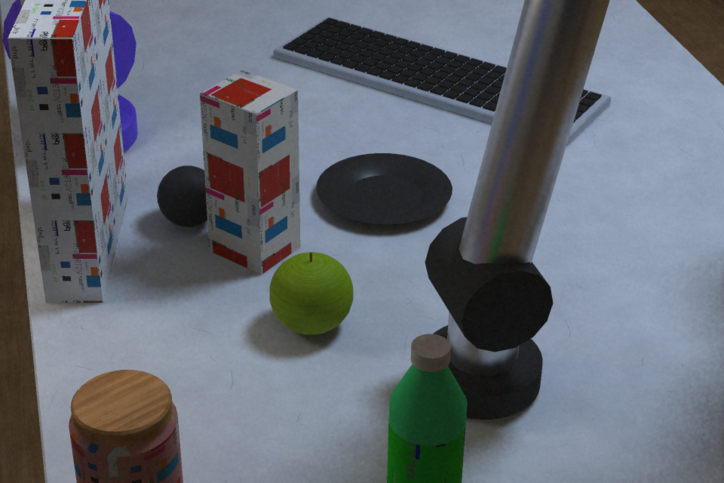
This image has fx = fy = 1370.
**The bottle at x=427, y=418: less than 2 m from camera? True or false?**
true

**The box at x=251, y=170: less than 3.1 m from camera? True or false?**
true

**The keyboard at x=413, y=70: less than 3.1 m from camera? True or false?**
true

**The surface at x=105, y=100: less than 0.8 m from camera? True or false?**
false

